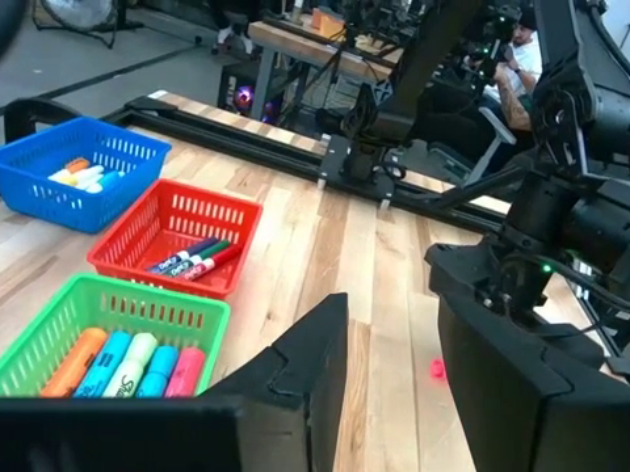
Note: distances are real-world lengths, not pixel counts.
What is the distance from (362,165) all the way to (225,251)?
298 millimetres

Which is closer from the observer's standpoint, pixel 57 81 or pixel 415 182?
pixel 415 182

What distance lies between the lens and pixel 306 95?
9.824 ft

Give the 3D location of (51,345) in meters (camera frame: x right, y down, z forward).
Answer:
(-0.172, 0.072, 0.296)

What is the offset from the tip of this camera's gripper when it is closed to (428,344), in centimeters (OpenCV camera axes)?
(9.8, 9.3, 32.7)

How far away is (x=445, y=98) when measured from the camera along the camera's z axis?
2.14 meters

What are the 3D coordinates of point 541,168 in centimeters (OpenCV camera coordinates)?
(17.8, -5.3, 31.7)

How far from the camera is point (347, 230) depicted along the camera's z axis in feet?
1.93

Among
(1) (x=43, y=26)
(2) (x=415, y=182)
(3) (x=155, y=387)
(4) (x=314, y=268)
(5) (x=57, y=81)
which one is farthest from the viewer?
(1) (x=43, y=26)

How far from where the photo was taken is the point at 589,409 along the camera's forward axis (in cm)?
4.7

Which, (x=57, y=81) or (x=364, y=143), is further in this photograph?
(x=57, y=81)

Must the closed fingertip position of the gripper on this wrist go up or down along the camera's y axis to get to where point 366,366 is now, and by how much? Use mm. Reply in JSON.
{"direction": "down", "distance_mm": 101}

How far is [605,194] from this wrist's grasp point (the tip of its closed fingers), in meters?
0.25

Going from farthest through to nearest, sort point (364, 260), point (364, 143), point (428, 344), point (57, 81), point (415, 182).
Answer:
point (57, 81) > point (415, 182) > point (364, 143) > point (364, 260) > point (428, 344)

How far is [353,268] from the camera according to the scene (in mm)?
516

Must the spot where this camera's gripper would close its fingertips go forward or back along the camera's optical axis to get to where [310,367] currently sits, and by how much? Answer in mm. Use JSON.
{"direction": "back", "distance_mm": 41}

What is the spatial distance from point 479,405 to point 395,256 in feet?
1.61

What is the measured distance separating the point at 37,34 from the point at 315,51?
116.75 inches

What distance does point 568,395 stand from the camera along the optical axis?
0.06 m

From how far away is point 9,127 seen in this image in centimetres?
57.7

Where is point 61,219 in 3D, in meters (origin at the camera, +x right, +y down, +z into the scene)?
(-0.247, -0.016, 0.442)

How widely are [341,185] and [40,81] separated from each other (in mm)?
2991

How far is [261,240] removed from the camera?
51.7 centimetres

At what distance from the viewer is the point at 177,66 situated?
3848mm

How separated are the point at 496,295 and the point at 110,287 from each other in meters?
0.29

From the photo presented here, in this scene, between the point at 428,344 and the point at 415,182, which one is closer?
the point at 428,344

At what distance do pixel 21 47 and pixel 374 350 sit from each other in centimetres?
387.7
